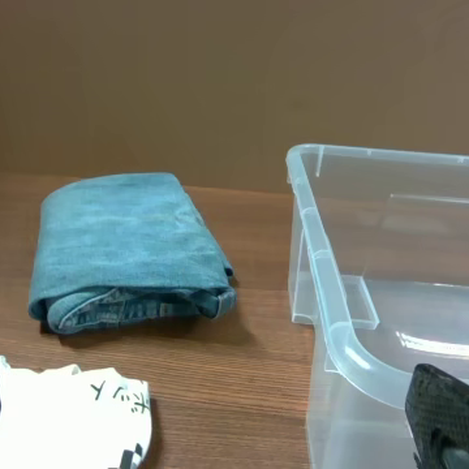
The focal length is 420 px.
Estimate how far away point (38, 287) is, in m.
0.339
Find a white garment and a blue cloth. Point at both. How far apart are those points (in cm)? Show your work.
White garment: at (73, 422), depth ≈ 24.3 cm
Blue cloth: at (132, 265), depth ≈ 35.4 cm
Difference in the image plane ≈ 8.5 cm
Depth difference = 35.4 - 24.3 = 11.1 cm
Straight-line distance = √(difference in the image plane² + depth difference²) = √(8.5² + 11.1²) = 14.0 cm
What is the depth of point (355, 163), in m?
0.374
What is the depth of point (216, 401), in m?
0.296
